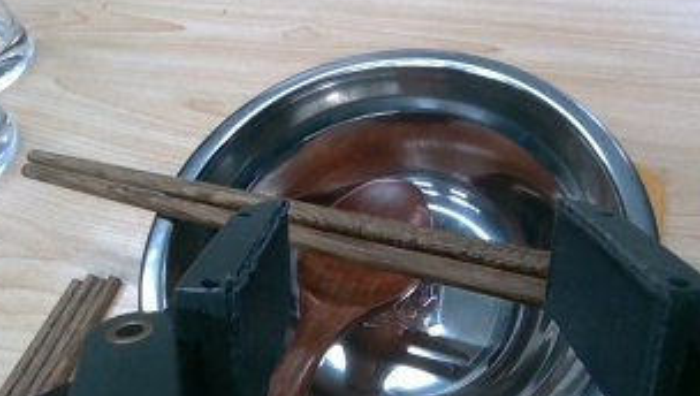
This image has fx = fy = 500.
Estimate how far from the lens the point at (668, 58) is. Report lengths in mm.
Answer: about 210 mm
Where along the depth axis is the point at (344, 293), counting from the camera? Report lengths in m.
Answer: about 0.143 m
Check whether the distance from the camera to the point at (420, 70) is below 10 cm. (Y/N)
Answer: N
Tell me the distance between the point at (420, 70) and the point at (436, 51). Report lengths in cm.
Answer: about 0.8 cm
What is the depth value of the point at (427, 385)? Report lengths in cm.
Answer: about 15.4 cm
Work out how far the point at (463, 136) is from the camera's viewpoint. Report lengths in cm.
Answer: about 17.0 cm
